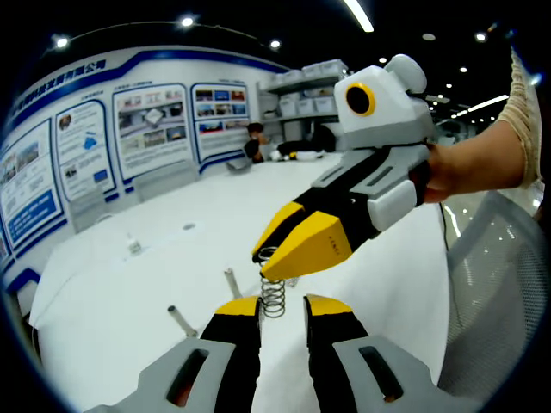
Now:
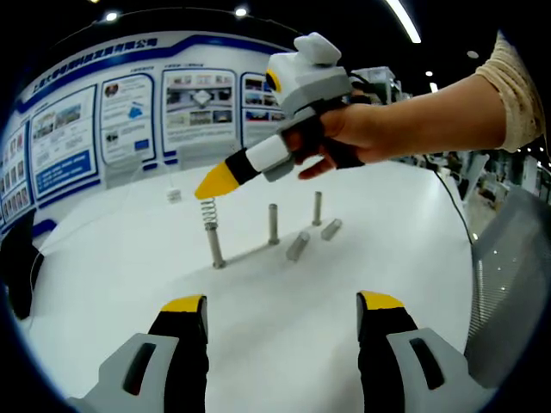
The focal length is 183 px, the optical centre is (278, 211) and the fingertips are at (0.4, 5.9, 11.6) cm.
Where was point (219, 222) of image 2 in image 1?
[179, 284]
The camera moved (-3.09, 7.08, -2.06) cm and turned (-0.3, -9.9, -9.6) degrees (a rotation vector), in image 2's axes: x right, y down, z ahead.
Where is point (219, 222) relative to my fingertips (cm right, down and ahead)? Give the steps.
Match in image 1: (179, 284)
Lens distortion: too large to triangulate
Depth ≈ 32.4 cm
Right of the camera ≈ -10.8 cm
Down from the camera ≈ 2.1 cm
From the fingertips = (right, down, depth) - fingertips = (-10.8, 2.1, 32.4) - (0.4, 5.9, 11.6) = (-11.2, -3.8, 20.8) cm
Between the fingers? no
